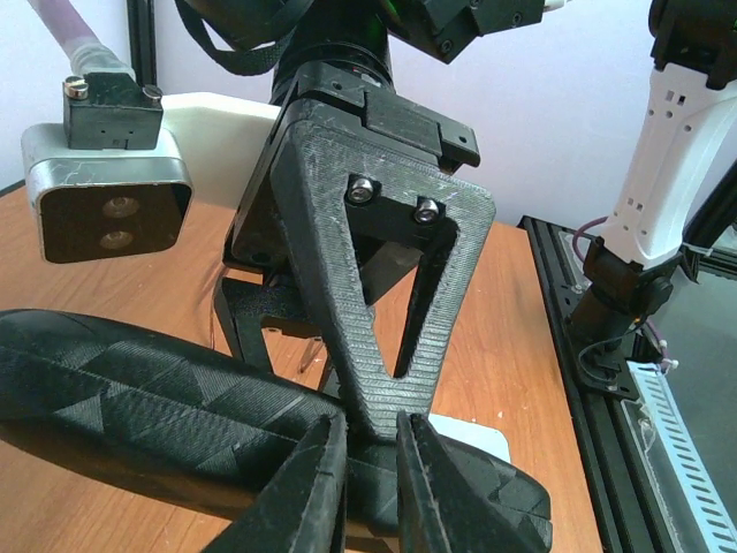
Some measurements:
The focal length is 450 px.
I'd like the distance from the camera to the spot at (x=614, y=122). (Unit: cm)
72.2 centimeters, roughly.

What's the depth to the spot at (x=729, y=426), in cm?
50.4 centimeters.

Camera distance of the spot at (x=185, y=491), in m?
That's 0.089 meters.

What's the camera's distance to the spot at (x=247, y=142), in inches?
Looks like 6.0 inches.

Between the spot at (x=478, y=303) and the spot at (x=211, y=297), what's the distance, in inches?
Roughly 13.0 inches.

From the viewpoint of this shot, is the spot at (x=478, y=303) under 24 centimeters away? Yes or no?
no

